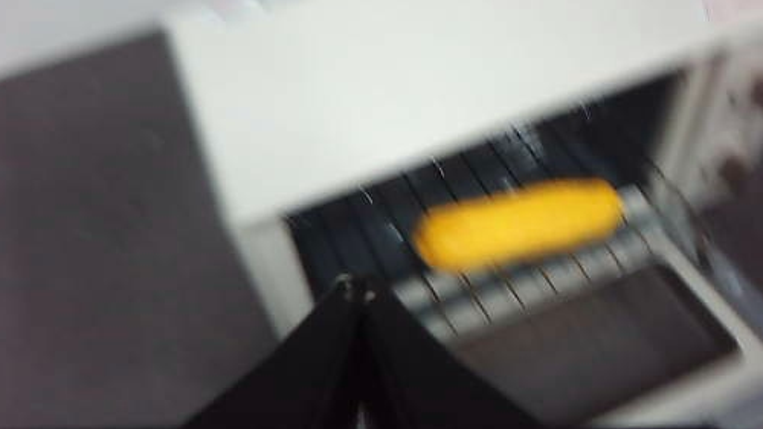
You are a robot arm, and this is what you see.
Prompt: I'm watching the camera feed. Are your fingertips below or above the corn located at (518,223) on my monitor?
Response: The fingertips appear below the corn located at (518,223) in the shot.

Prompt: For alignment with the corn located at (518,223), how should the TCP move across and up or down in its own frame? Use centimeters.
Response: You'd move 10.2 centimeters to the right and 12.8 centimeters down.

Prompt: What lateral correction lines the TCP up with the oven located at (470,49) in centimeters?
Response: 6.3 centimeters to the right.

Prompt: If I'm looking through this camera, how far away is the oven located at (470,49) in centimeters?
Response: It's 40.3 centimeters away.

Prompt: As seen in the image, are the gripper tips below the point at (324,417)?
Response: No.

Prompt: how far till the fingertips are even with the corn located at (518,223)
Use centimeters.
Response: 30.4 centimeters more.

